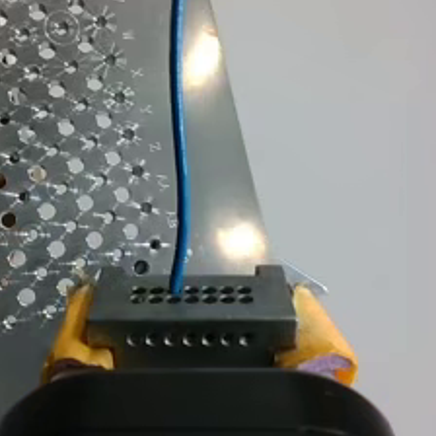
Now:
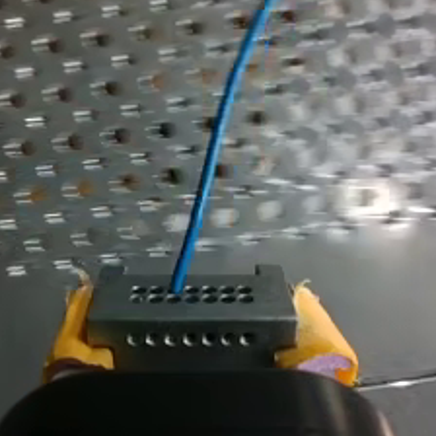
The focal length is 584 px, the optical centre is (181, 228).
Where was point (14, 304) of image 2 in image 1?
out of view
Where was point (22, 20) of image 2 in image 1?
out of view
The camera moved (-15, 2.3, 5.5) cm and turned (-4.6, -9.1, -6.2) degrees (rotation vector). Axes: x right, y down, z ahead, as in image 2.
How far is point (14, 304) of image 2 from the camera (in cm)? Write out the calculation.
Match in image 1: out of view, so can't triangulate
Depth by eye ≈ 24.8 cm
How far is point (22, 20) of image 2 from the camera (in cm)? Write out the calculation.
Match in image 1: out of view, so can't triangulate
Depth by eye ≈ 24.1 cm
